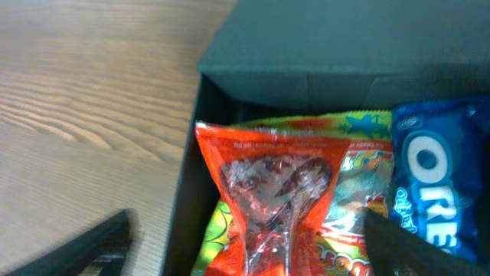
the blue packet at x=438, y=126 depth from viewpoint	6.1 in
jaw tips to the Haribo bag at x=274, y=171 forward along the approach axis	2.2 in
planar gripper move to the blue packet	right by 4.9 in / up by 0.5 in
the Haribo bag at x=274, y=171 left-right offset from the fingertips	right by 0.7 in
